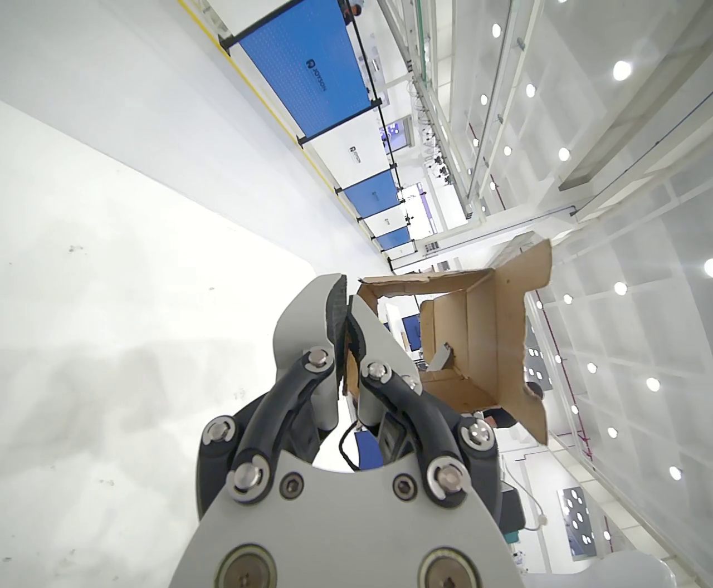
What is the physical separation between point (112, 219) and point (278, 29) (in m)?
3.025

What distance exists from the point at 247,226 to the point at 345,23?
2.158 m

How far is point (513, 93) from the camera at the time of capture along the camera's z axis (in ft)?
14.402

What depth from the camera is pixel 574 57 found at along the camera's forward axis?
3.088 m

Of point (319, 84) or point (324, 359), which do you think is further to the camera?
point (319, 84)

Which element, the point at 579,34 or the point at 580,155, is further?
the point at 580,155

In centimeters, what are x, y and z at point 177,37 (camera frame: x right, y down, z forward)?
(-114.5, -178.6, 163.7)

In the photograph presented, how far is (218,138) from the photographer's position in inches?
70.87

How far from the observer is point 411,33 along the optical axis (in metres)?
4.681

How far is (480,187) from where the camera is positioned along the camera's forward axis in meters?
6.286

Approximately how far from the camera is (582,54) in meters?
2.940

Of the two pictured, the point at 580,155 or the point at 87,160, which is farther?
the point at 580,155

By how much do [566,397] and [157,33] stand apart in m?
8.577

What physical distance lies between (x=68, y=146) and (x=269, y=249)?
0.382m

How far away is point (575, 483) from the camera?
532.1 cm

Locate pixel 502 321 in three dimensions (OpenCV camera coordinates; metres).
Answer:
(0.108, 0.014, 0.183)

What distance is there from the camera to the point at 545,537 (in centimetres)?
523.3

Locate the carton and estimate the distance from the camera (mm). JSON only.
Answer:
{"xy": [480, 339], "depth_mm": 211}
